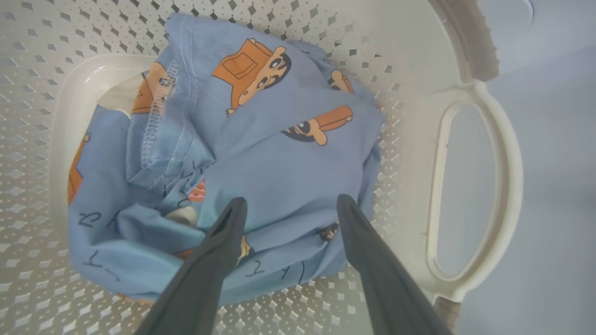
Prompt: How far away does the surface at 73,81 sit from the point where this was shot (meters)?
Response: 0.160 m

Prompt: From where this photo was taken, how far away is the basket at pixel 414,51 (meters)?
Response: 0.108 m

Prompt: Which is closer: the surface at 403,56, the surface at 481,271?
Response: the surface at 481,271

